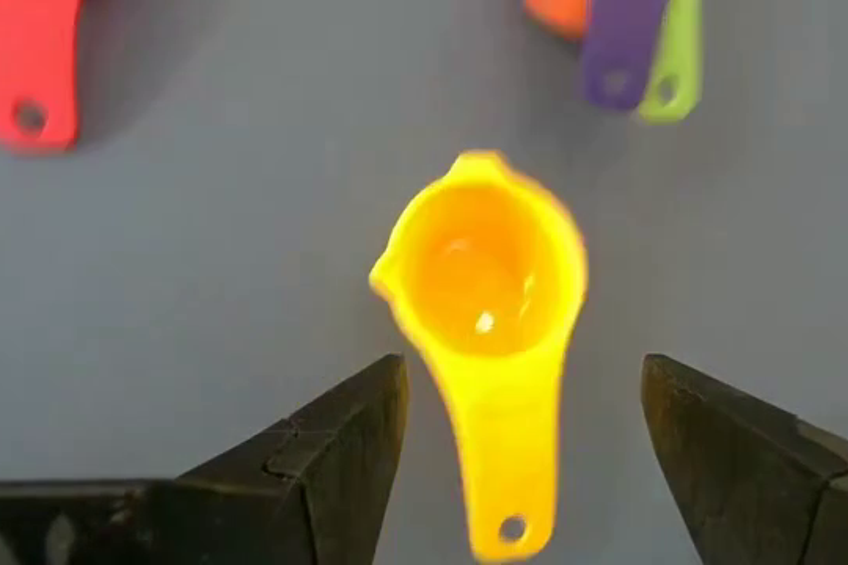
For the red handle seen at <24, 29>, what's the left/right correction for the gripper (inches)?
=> left 7.0 in
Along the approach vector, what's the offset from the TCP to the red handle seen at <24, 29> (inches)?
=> 4.3 in
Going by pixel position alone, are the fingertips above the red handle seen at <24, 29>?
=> no
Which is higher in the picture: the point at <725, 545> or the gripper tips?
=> the gripper tips
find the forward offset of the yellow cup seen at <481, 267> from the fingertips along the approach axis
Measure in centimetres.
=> 11.0 cm
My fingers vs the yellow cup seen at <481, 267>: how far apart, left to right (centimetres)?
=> left 1.0 cm
